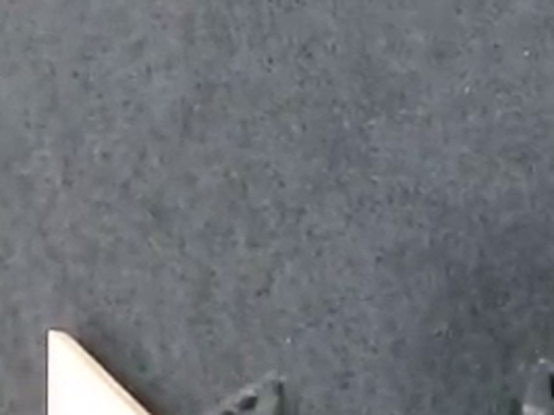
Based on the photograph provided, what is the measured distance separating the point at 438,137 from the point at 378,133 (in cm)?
1.0

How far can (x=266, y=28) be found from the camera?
17.1 centimetres

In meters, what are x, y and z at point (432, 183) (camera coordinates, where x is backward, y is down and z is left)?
(-0.161, -0.004, -0.027)

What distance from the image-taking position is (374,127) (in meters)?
0.16

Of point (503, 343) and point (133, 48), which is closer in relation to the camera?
point (503, 343)

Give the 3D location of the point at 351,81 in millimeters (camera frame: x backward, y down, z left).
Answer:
(-166, -22, -13)

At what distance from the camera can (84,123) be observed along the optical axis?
0.17 meters

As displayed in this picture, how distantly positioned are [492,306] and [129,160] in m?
0.07

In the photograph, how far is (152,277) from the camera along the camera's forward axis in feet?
0.55

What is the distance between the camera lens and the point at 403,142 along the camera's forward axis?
0.16 m

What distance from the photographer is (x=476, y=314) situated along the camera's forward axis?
0.509 feet

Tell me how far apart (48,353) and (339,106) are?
0.214 feet

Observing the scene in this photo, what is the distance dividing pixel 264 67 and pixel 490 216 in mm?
48

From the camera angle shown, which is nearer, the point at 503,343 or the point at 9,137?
the point at 503,343

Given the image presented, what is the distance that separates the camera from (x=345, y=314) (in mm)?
160

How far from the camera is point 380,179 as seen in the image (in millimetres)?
162

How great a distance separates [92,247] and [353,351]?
1.96 inches

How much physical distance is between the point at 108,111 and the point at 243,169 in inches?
1.06

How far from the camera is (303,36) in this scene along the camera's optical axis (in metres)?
0.17

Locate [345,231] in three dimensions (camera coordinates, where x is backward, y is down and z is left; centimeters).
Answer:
(-16.2, 0.4, -1.2)
